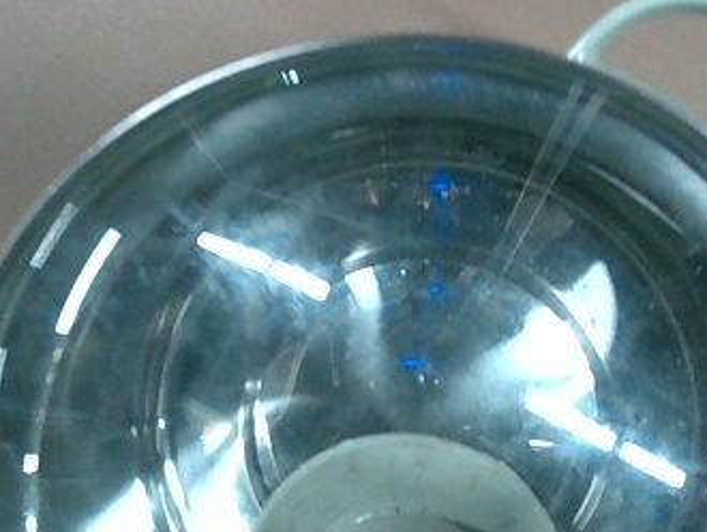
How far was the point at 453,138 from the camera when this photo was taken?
21.6cm

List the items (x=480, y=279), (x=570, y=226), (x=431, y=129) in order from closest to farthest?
1. (x=431, y=129)
2. (x=570, y=226)
3. (x=480, y=279)

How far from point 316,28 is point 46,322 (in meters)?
0.166

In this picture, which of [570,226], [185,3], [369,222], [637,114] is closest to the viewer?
[637,114]

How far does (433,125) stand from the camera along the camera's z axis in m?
0.213

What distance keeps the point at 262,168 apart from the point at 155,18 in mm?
144

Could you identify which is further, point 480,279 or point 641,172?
point 480,279

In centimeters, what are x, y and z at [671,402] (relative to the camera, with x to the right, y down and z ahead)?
(10.5, 4.5, 26.2)

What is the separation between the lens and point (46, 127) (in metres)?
0.346

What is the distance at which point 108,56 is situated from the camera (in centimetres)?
34.1

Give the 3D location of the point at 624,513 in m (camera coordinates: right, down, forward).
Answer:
(0.095, 0.087, 0.280)

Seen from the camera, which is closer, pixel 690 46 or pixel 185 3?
pixel 690 46

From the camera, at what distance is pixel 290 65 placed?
19.6 cm

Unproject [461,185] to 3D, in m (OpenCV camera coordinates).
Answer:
(0.032, -0.023, 0.239)

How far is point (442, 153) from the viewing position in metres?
0.221

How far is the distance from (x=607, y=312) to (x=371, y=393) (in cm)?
8.7

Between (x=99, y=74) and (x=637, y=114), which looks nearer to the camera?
(x=637, y=114)

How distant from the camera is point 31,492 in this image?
230 mm

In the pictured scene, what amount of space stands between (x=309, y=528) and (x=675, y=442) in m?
0.154

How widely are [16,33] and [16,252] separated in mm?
170

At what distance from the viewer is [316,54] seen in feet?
0.639

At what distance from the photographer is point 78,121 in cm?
34.4
